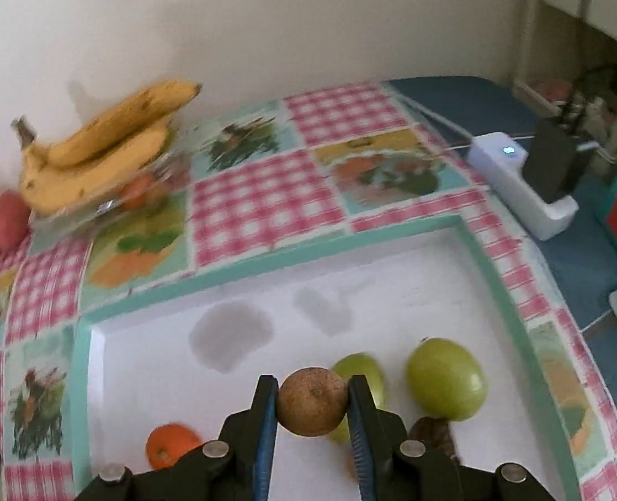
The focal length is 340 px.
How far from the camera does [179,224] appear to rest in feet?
0.96

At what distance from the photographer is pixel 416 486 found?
6.1 centimetres

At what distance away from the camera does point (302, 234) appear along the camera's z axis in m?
0.26

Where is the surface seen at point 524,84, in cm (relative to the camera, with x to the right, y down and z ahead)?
(34.0, -28.2, 41.7)

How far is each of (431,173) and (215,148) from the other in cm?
23.6

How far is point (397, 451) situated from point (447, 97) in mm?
444

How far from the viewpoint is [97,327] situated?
22.3cm

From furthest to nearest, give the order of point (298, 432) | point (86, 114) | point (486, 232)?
point (86, 114)
point (486, 232)
point (298, 432)

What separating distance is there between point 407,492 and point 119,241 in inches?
12.60

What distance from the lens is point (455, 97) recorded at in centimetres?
39.4

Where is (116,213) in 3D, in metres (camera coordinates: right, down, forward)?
(-0.204, -0.045, 0.321)

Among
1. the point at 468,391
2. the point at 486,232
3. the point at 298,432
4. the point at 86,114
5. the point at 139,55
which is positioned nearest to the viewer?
the point at 298,432

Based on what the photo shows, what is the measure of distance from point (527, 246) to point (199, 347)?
0.859ft

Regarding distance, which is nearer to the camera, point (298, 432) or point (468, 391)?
point (298, 432)

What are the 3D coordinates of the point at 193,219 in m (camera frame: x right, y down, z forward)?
(-0.103, -0.030, 0.294)

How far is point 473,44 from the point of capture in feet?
1.33

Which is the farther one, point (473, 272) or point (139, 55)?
point (139, 55)

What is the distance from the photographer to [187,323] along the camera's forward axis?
0.23 metres

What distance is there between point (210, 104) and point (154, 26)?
0.14 metres

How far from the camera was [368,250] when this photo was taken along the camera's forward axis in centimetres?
23.2

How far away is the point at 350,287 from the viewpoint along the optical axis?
9.10 inches

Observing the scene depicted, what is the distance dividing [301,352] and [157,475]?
5.81 inches

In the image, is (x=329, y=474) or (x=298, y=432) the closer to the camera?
(x=298, y=432)
